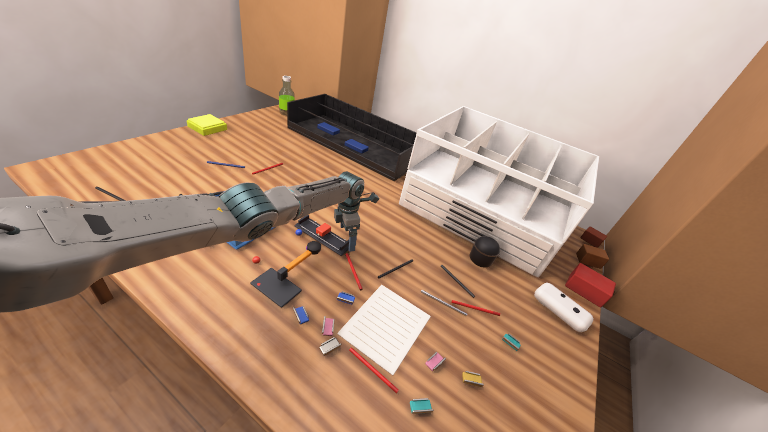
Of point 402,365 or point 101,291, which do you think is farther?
point 101,291

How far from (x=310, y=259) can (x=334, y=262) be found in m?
0.08

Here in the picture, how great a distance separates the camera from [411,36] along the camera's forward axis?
189.8 cm

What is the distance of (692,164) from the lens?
1074 millimetres

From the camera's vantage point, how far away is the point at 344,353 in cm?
79.9

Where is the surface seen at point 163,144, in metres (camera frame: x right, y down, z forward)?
(-0.987, -0.320, 1.395)

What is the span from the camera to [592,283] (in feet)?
3.56

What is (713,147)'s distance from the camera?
1.00 m

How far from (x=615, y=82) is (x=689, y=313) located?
106.5cm

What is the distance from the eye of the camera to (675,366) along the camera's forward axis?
1.50 metres

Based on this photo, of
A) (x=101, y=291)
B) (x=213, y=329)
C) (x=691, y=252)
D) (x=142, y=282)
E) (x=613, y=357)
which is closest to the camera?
(x=213, y=329)

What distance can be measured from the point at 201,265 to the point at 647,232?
4.965 ft

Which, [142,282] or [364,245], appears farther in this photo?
[364,245]

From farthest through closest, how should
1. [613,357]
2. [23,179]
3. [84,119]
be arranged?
[613,357] > [84,119] > [23,179]

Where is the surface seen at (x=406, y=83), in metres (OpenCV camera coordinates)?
(0.148, -0.870, 2.047)

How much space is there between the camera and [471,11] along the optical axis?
5.484 feet

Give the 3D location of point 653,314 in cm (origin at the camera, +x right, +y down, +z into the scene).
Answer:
(93.5, 34.2, 108.2)

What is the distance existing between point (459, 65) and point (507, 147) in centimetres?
67.7

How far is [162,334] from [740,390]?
237.9cm

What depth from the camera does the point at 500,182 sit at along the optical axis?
1.27m

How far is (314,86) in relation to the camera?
1948 millimetres

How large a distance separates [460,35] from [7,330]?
261.1cm

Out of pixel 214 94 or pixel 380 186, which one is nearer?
pixel 380 186
